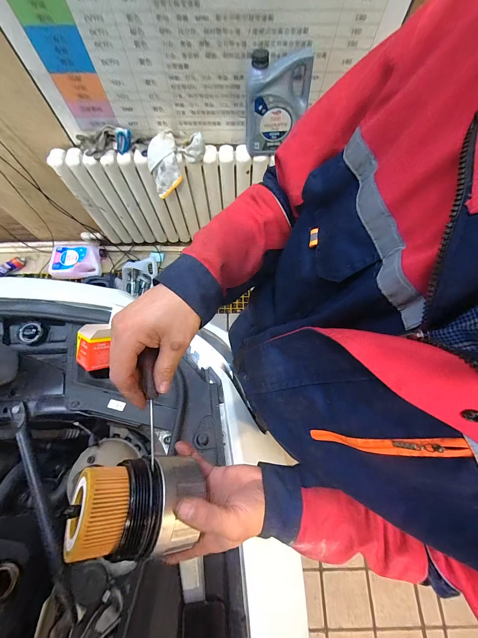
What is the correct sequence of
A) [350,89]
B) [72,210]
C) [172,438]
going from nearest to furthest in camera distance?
[350,89] → [172,438] → [72,210]

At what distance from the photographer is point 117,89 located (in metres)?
0.939

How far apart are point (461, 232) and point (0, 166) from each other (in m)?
1.683

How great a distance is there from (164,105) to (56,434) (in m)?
1.165

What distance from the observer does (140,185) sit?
1194mm

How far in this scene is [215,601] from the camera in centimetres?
50.6

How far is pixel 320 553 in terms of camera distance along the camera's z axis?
295mm

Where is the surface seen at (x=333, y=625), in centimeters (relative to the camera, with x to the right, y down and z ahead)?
(42.7, 137.9, 118.8)

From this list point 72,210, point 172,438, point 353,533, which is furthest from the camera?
point 72,210

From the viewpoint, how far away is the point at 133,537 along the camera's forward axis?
25.2 centimetres

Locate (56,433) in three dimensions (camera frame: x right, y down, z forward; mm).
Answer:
(-509, 319, 736)

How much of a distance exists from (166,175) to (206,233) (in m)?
0.919

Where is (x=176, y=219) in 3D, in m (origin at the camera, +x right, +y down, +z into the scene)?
(-0.336, -0.538, 1.424)

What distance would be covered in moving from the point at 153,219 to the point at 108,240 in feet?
1.339

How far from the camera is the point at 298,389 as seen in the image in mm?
328

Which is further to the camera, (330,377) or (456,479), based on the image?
(330,377)

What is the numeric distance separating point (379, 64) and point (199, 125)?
1032 millimetres

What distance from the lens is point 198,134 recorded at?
102.5 cm

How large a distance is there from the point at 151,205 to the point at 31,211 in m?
0.733

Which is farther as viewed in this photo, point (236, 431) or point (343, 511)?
point (236, 431)

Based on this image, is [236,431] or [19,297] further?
[19,297]

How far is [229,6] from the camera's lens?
73.0 centimetres

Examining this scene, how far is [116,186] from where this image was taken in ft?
3.960
